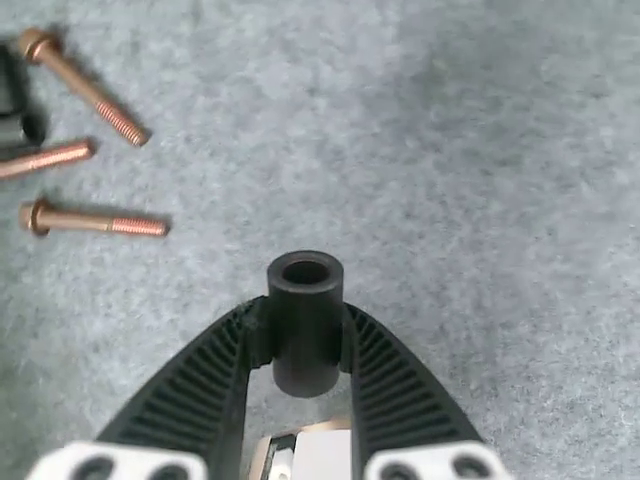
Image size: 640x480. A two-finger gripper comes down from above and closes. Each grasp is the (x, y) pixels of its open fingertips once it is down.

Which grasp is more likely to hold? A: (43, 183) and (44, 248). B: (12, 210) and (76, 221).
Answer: A

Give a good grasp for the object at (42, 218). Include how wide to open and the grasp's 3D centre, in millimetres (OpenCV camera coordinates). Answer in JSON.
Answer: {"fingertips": [[98, 193], [101, 252]], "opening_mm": 32, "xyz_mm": [-125, -9, 247]}

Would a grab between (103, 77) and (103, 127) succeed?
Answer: No

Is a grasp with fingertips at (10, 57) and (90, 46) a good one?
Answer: No

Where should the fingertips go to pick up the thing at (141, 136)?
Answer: [[72, 115], [105, 62]]

